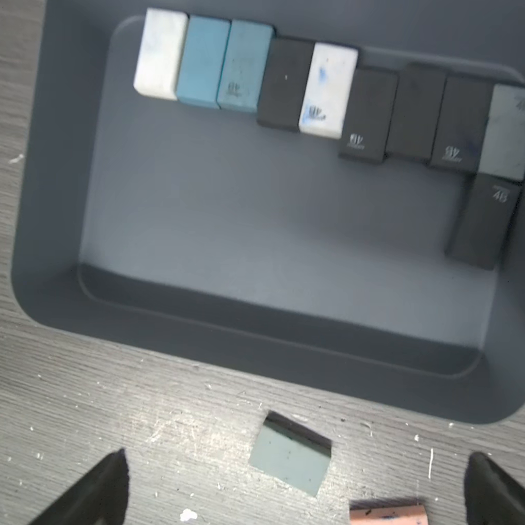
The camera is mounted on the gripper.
Prompt: Would you say the dark eraser seen at (373, 84) is left or right of the gripper?
Response: right

Prompt: Tell me how far the end effector's fingertips are from the white eraser seen at (163, 37). Use m. Leave out the unit.
Response: 0.220

Prompt: Depth reading at the dark eraser seen at (373, 84)? Use m. Leave out the unit.
Response: 0.189

